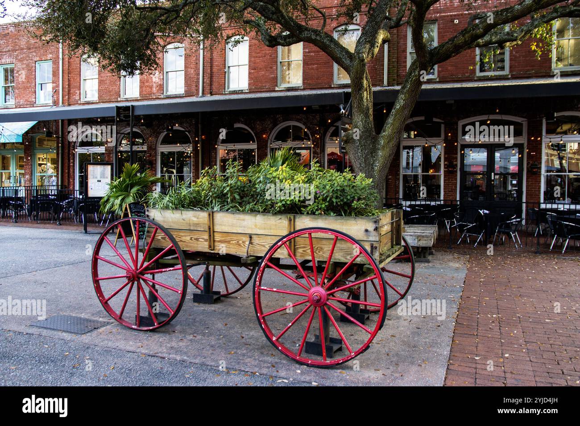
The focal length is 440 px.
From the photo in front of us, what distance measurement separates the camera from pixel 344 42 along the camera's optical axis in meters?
15.6

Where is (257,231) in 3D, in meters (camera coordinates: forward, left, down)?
(4.39, 0.33, 0.18)

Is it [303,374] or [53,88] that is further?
[53,88]

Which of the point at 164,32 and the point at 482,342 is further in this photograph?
the point at 164,32

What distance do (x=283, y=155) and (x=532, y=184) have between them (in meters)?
11.5

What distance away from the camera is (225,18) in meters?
16.5

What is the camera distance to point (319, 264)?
4398 mm

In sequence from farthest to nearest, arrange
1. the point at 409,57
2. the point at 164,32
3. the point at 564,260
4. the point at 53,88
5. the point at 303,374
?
the point at 53,88 > the point at 409,57 > the point at 164,32 > the point at 564,260 > the point at 303,374

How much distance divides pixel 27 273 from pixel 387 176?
11.1m

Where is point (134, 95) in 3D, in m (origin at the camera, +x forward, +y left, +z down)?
(18.23, 6.52, -4.95)

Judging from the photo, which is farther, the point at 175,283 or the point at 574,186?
the point at 574,186

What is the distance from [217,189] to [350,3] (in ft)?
36.0

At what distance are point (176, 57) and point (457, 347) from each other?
16.5 metres

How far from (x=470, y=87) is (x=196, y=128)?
10.2 metres

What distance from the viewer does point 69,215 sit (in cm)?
1709

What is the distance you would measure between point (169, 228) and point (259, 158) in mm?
11929

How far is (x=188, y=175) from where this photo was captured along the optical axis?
17.5 meters

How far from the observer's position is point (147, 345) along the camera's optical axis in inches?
172

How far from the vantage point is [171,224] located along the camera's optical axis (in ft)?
15.9

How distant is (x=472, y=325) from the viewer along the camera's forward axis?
521cm

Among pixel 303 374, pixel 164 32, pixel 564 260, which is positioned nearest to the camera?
pixel 303 374

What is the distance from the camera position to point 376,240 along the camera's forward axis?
3898 mm

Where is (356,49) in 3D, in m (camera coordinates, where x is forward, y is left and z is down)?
(9.17, -1.40, -3.46)
